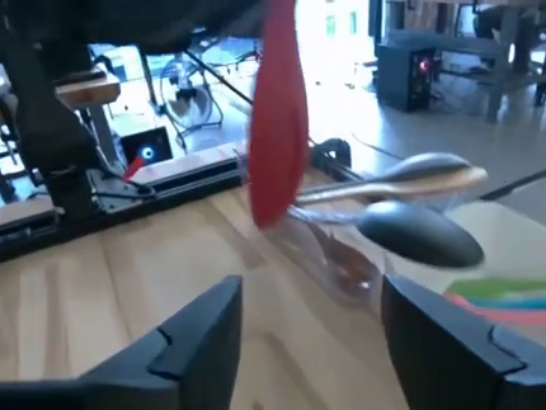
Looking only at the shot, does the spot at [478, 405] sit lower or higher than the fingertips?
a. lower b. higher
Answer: a
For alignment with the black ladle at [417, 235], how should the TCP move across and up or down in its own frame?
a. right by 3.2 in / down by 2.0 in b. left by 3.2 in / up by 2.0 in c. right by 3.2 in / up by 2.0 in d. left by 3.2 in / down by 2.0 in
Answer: a
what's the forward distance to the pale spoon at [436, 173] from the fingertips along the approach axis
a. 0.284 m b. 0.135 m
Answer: a
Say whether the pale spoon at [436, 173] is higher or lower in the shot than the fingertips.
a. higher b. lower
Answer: a
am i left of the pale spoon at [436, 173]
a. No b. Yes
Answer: b
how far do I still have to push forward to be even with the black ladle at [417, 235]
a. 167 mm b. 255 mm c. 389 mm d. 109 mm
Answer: a
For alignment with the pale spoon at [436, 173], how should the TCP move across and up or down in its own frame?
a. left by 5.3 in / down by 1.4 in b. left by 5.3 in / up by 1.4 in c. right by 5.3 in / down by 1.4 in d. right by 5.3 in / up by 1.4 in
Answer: c
